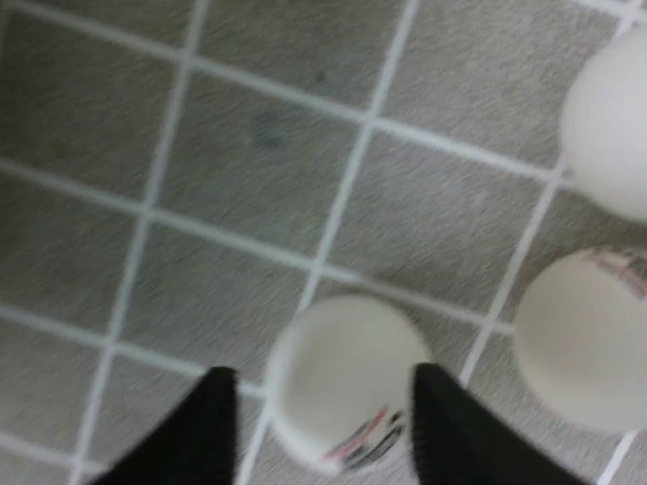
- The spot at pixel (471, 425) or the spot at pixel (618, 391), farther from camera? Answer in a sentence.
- The spot at pixel (618, 391) is further away.
